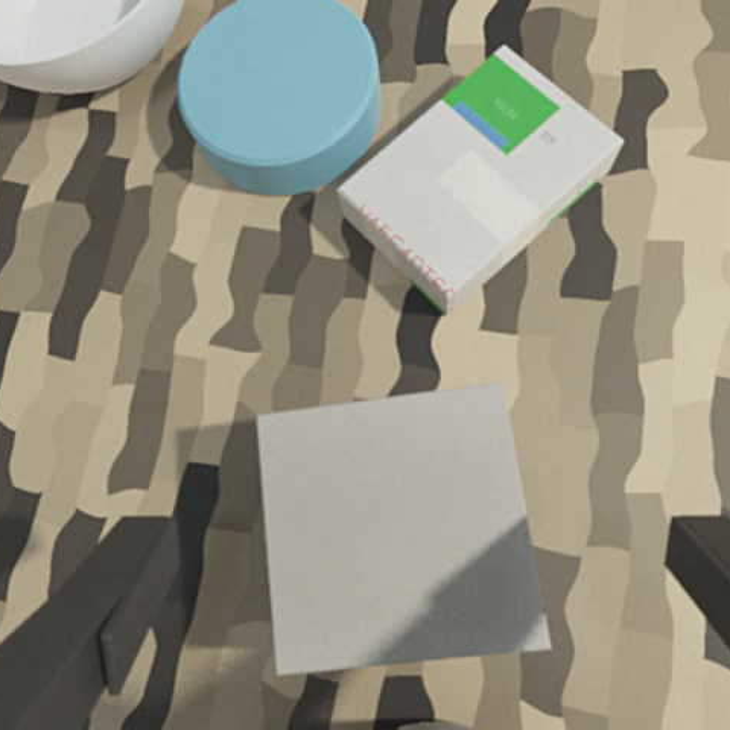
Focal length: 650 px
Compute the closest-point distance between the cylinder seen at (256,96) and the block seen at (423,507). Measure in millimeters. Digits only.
76
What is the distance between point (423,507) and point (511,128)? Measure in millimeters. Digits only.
110
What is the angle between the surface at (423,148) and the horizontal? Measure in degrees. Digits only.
0
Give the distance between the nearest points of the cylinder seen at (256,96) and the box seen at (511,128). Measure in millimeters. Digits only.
11
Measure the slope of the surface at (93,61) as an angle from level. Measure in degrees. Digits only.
79
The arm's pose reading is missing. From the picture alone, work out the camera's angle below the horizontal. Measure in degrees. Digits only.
75
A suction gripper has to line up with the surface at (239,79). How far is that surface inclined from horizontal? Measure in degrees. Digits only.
0
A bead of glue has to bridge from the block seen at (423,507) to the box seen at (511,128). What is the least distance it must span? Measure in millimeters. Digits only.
29
